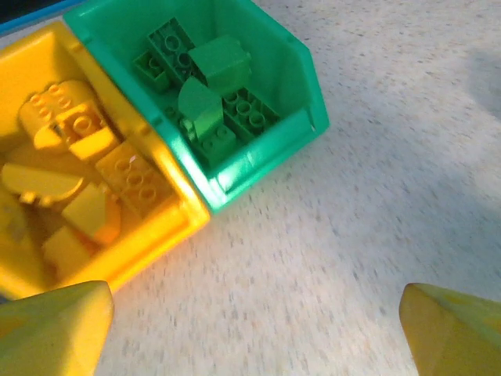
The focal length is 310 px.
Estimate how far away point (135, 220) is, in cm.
22.9
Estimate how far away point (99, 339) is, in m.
0.087
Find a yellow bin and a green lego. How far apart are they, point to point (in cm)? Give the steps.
Yellow bin: at (98, 199), depth: about 22.1 cm
Green lego: at (221, 63), depth: about 23.5 cm
Difference across the image: about 13.7 cm
Depth difference = 23.5 - 22.1 = 1.4 cm
Straight-line distance = sqrt(difference across the image^2 + depth difference^2) = sqrt(13.7^2 + 1.4^2) = 13.8 cm
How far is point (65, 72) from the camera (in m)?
0.245
